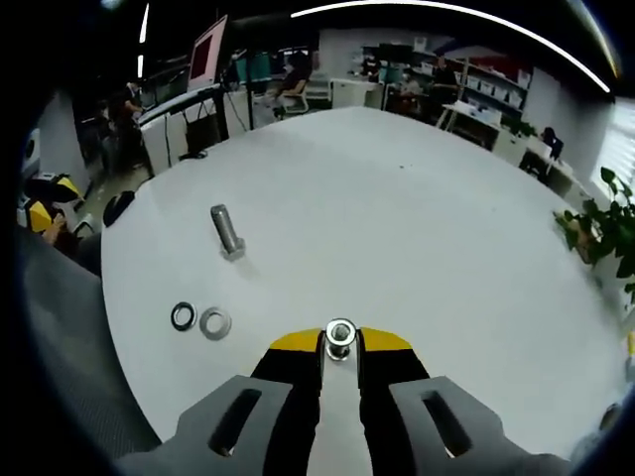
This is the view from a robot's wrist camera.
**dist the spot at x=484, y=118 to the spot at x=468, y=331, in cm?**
332.8 cm.

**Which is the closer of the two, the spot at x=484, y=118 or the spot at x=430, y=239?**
The spot at x=430, y=239.

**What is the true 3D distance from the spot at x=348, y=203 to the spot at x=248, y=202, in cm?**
16.0 cm.

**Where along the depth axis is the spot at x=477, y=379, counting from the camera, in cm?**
13.9 cm.

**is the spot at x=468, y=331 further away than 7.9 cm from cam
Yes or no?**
Yes.

